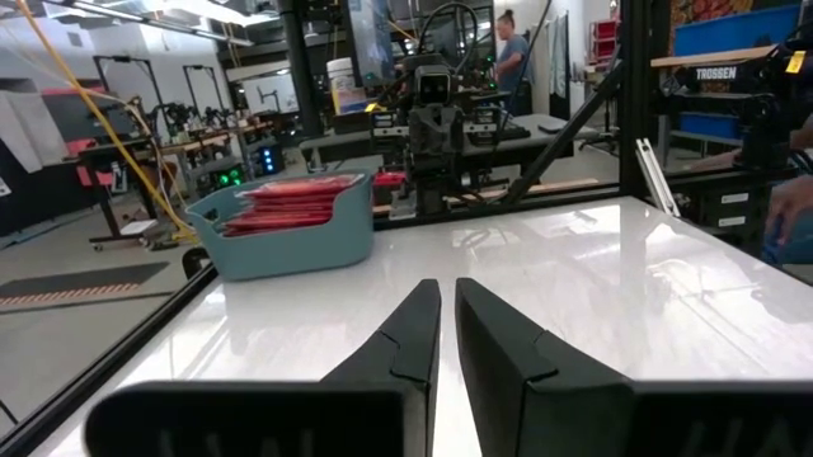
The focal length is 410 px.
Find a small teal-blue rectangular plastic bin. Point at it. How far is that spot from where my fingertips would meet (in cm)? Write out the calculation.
Where the fingertips would meet: at (447, 304), depth ≈ 11.0 cm
Small teal-blue rectangular plastic bin: at (332, 245), depth ≈ 59.7 cm
Ahead = object depth - fingertip depth = 59.7 - 11.0 = 48.7 cm
Right of the fingertips ≈ -12.2 cm
Down from the fingertips ≈ 0.0 cm
Straight-line distance = sqrt(ahead^2 + right^2 + down^2) = sqrt(48.7^2 + (-12.2)^2 + 0.0^2) = 50.2 cm
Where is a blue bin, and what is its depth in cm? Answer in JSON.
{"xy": [732, 32], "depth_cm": 247.9}
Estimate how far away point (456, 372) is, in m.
0.361
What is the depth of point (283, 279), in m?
0.608
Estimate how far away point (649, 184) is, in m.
0.672
